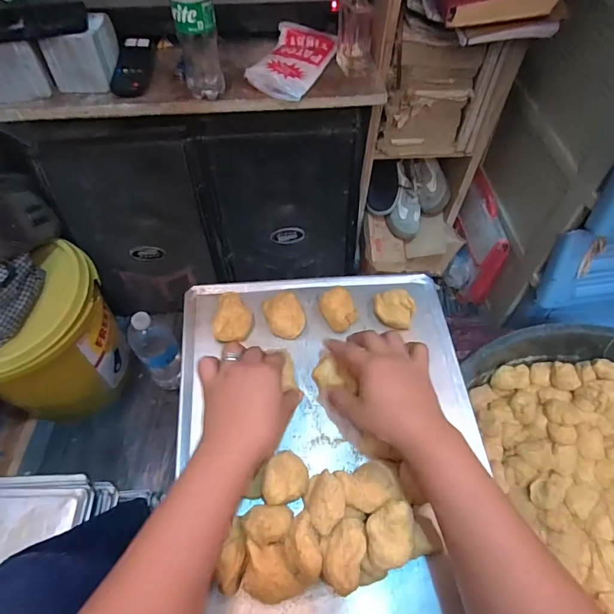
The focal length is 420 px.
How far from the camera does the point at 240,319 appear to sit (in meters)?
0.508

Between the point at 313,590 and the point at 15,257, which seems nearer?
the point at 313,590

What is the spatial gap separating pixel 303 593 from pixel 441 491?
0.160 m

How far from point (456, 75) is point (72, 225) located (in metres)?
0.719

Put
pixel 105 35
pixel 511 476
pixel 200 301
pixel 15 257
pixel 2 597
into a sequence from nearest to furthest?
pixel 2 597, pixel 200 301, pixel 105 35, pixel 15 257, pixel 511 476

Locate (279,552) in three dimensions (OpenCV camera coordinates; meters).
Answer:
(-0.024, 0.219, 0.380)

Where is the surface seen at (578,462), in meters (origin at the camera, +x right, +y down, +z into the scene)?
(0.481, 0.276, 0.751)

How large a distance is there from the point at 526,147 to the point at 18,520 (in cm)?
101.3

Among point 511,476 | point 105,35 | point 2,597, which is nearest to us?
point 2,597

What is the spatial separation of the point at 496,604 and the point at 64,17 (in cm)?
91.5

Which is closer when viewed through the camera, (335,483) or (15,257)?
(335,483)

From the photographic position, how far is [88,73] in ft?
1.967

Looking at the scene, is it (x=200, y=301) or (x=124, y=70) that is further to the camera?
(x=124, y=70)

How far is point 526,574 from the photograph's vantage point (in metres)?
0.316

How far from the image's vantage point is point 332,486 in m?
0.382

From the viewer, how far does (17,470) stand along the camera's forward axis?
852 mm

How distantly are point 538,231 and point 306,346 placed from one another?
560 millimetres

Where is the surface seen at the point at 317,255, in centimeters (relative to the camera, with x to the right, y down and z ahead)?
(2.3, -11.4, 93.3)

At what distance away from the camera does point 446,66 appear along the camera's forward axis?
66.3 centimetres

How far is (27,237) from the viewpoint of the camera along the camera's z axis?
0.651 meters

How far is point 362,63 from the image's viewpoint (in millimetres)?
659

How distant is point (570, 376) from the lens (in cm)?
80.2

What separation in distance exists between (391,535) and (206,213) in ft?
2.059
